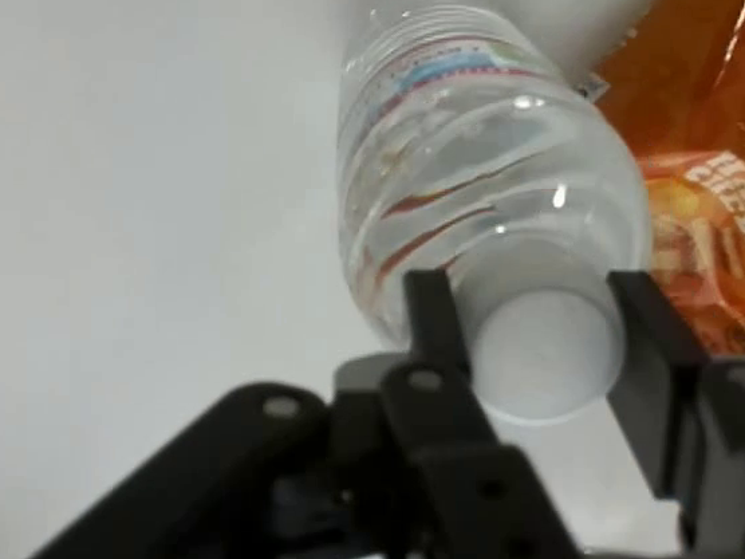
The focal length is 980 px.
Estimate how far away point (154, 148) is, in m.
0.357
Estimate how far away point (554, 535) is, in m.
0.090
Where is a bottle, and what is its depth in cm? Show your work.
Location: (476, 142)
Endpoints: (336, 211), (647, 211)
Apparent size = 647 - 336 = 311 px
Physical size ~ 6.3 cm
Depth = focal length * physical size / apparent size = 980 * 6.3 / 311 = 19.9 cm
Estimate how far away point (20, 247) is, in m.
0.373
